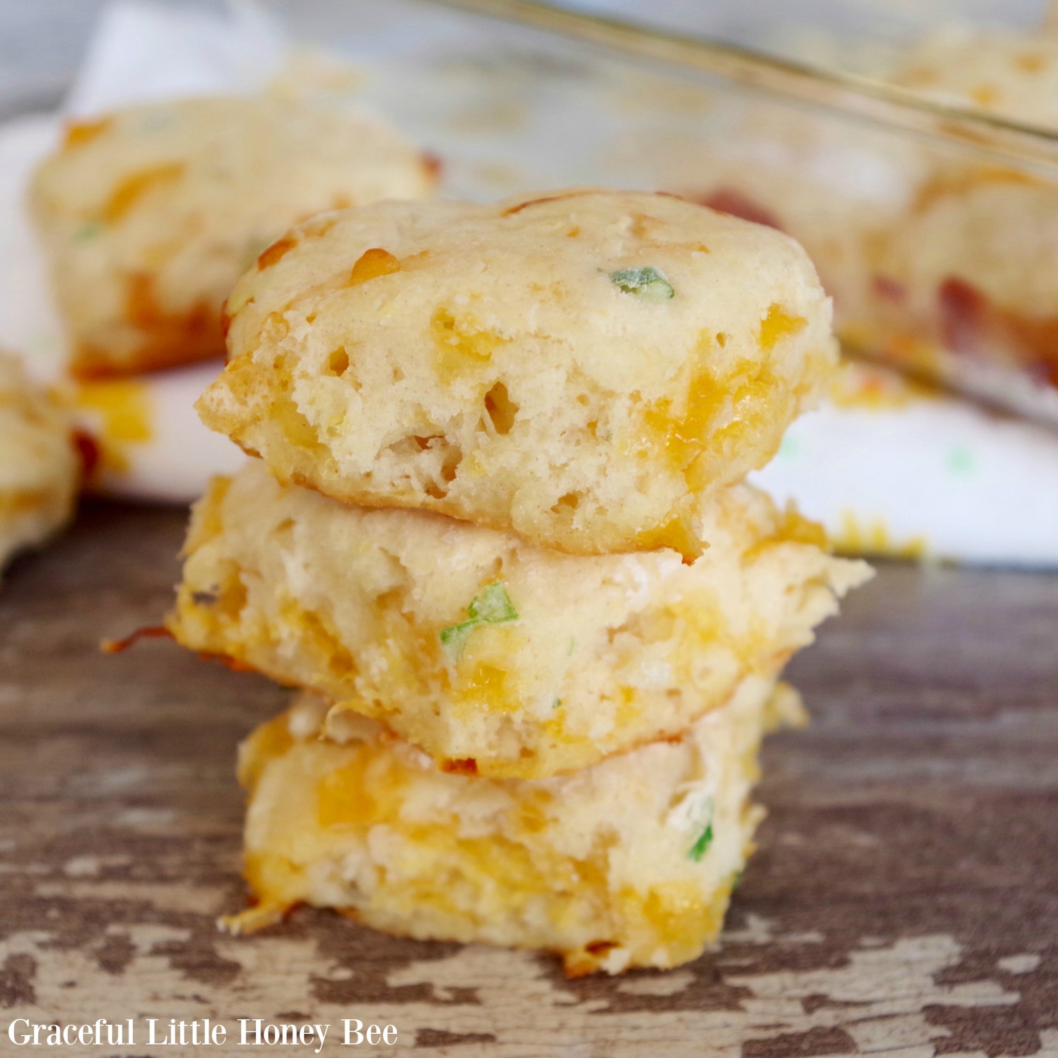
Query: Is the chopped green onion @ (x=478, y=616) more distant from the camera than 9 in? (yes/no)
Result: No.
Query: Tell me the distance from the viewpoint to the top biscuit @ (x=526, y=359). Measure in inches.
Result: 6.0
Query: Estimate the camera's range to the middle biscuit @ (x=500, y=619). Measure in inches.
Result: 6.3
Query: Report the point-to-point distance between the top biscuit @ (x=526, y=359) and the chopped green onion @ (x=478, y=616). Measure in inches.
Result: 0.9
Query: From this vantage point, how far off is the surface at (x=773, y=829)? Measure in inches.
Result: 7.7
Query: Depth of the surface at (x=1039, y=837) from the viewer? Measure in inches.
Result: 7.6
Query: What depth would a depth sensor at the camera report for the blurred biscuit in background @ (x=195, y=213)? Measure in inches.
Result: 10.4
